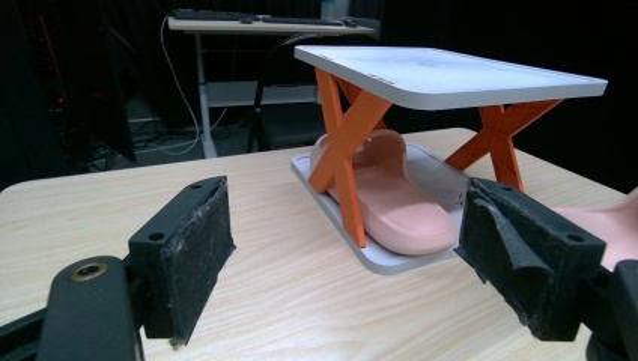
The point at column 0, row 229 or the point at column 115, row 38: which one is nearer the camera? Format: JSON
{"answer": "point at column 0, row 229"}
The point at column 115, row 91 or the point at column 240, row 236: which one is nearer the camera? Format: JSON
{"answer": "point at column 240, row 236"}
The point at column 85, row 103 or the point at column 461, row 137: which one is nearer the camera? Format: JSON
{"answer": "point at column 461, row 137"}
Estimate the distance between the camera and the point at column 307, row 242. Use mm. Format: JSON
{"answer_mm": 346}
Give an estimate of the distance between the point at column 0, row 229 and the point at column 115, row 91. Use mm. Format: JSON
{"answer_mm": 1300}
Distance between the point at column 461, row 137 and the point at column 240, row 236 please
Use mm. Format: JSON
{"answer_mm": 514}
